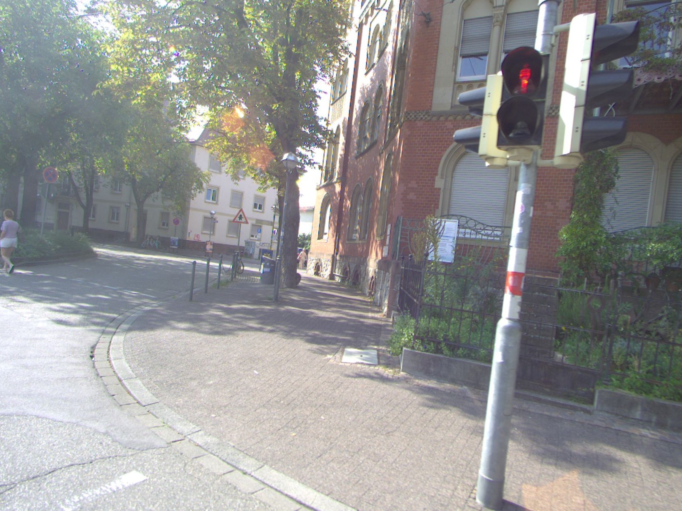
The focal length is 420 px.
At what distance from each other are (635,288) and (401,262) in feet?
14.7

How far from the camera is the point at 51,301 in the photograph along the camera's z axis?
825 centimetres

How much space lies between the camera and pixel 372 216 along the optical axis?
55.7 feet

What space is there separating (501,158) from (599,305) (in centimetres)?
472

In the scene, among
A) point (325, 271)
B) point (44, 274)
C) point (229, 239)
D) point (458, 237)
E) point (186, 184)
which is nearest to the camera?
point (458, 237)

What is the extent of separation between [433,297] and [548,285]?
11.6ft

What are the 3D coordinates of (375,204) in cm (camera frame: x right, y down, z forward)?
(129, -182, 1563)

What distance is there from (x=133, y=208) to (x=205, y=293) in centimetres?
3784

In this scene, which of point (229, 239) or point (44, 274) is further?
point (229, 239)

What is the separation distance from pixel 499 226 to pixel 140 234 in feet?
123

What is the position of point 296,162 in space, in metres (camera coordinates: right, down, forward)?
(-1.13, -2.30, 10.98)

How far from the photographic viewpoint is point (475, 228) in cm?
1093

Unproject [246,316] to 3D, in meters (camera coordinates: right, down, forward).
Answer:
(-1.93, 1.19, 8.60)

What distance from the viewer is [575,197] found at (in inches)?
321

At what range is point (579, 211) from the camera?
27.1ft

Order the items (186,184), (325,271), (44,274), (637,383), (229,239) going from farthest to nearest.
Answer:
1. (229,239)
2. (186,184)
3. (325,271)
4. (44,274)
5. (637,383)

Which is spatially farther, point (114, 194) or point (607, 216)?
point (114, 194)

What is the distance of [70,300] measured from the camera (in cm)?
850

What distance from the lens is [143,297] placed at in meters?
9.96

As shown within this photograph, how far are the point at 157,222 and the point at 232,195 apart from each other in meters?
7.91

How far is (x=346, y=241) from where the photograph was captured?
20.9 metres

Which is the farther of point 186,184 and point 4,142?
point 186,184

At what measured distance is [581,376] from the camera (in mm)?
4595
